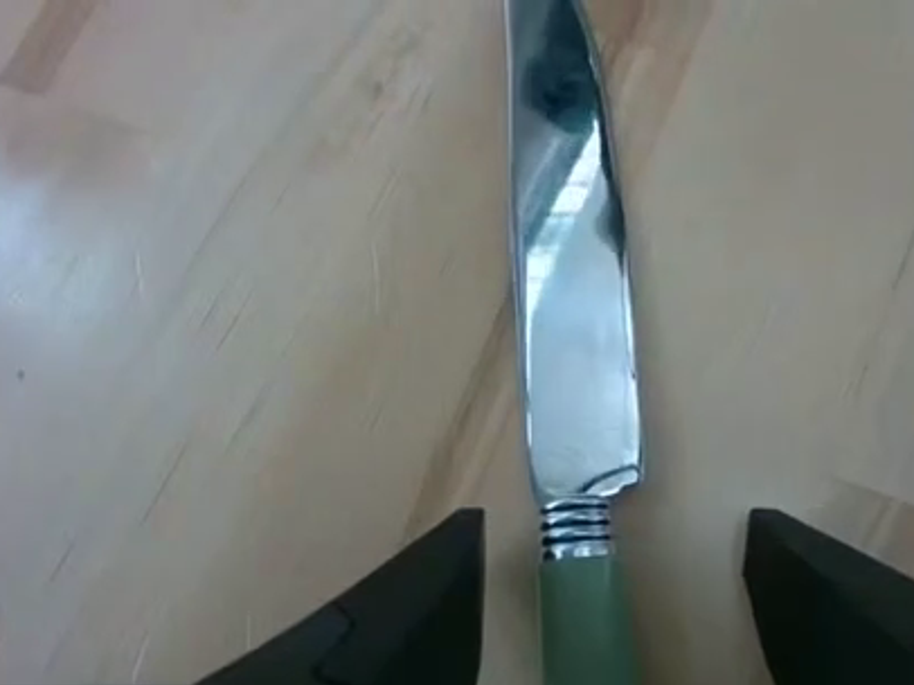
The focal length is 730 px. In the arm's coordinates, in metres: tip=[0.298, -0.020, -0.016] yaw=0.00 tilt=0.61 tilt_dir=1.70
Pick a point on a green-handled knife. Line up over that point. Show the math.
Green-handled knife: at (581, 541)
Spot straight below the gripper: (620, 539)
Error right in the image ~ -0.005 m
Error up in the image ~ -0.001 m
Image right, in the arm's axes = (cos(yaw), sin(yaw)) = (cos(0.00), sin(0.00)) = (1.000, 0.000)
Image up, in the arm's axes = (-sin(yaw), cos(yaw)) = (0.000, 1.000)
Move = error right * image right + error up * image up = -0.005 * (1.000, 0.000) + (-0.001) * (0.000, 1.000) = (-0.005, -0.001) m
Target = tip + move = (0.298, -0.020) + (-0.005, -0.001) = (0.293, -0.021) m
Length of the move = sqrt((-0.005)**2 + (-0.001)**2) = 0.005 m
Lined up already (within 0.02 m)? 0.005 < 0.02, so yes
